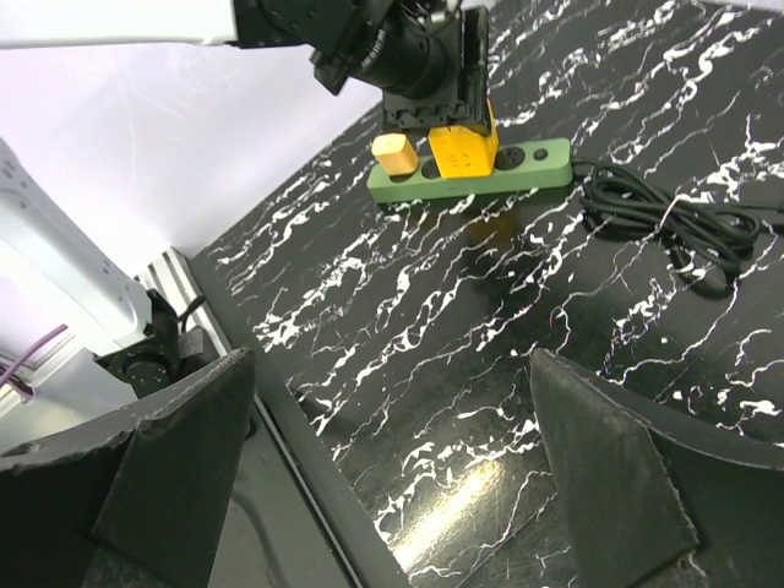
The separation between the fingertips and the green power strip measures 43.8 centimeters.
